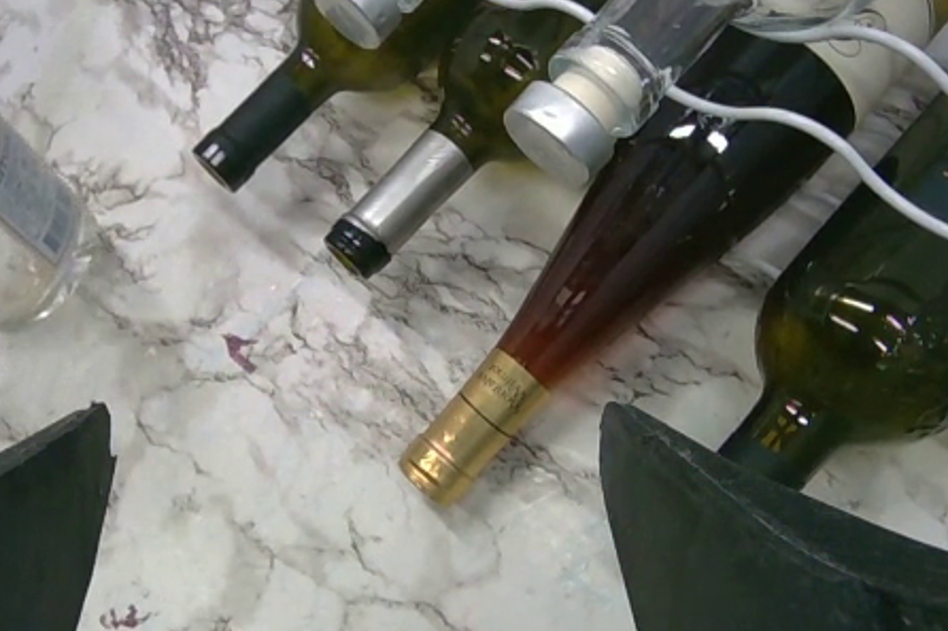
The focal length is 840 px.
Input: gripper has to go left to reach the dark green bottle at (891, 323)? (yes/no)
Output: no
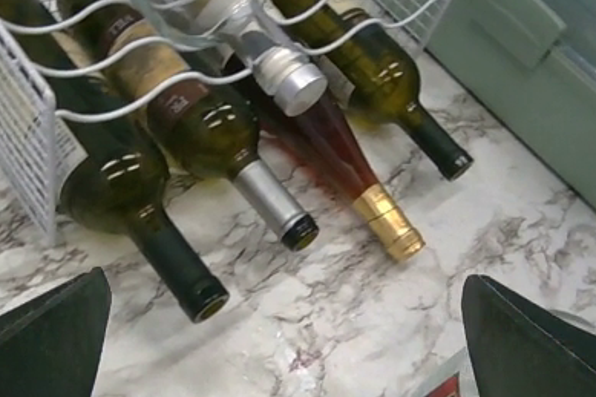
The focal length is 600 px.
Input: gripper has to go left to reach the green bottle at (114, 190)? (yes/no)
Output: yes
